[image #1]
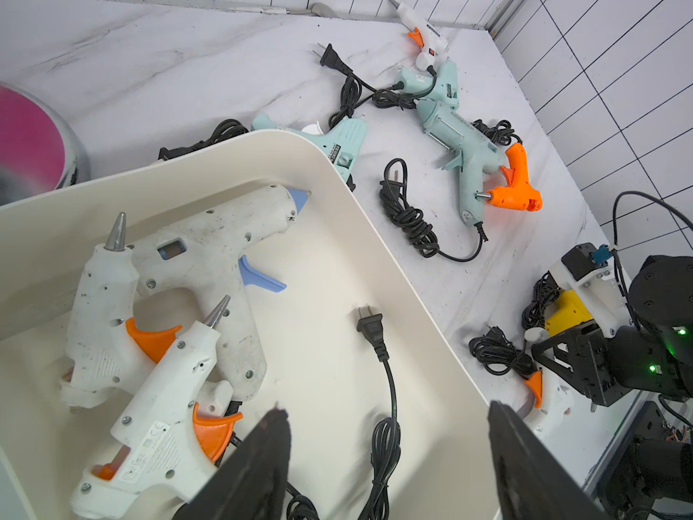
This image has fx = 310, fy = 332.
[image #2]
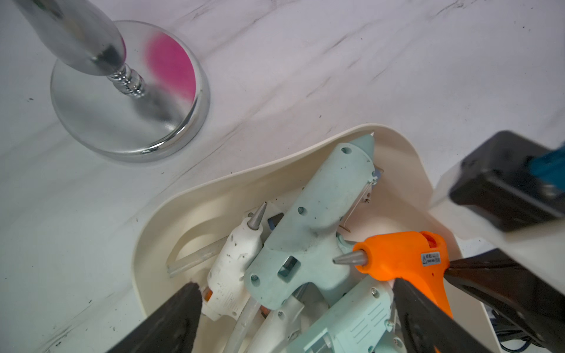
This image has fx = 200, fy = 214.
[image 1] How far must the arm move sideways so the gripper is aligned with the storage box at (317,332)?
Left: 6 cm

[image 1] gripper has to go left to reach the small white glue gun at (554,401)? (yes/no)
No

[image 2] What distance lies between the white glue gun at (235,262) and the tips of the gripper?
8 cm

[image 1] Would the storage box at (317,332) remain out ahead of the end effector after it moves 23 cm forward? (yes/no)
No

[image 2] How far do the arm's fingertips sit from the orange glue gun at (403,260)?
9 cm

